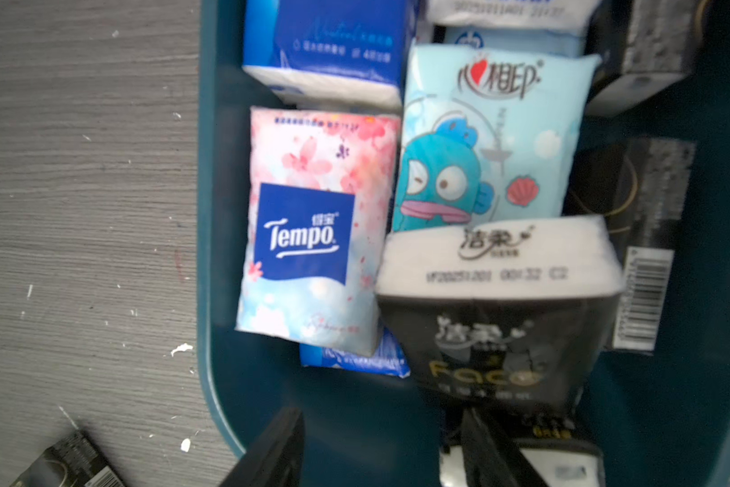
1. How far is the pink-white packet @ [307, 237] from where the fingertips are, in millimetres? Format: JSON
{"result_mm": 60}
